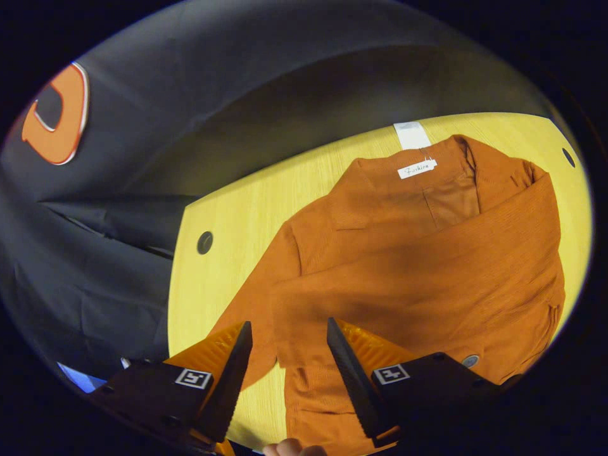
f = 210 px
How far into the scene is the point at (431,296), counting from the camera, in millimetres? 171 millimetres.
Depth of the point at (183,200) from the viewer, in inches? 19.5 inches.
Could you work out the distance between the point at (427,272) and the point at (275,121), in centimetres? 28.9 centimetres.
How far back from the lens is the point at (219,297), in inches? 12.9 inches.
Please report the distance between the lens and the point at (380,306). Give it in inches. 7.7 inches.
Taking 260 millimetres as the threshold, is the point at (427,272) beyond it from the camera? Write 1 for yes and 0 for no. 0
